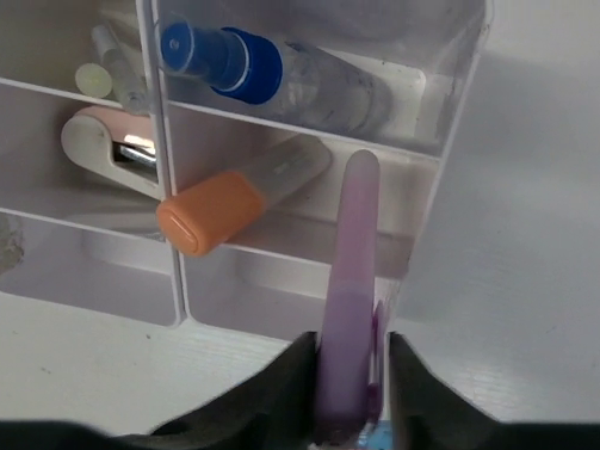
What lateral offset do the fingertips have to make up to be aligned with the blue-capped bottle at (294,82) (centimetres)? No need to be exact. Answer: Left by 2 centimetres
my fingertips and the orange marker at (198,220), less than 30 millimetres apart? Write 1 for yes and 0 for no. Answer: 0
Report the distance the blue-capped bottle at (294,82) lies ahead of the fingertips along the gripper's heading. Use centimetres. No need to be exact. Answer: 9 centimetres
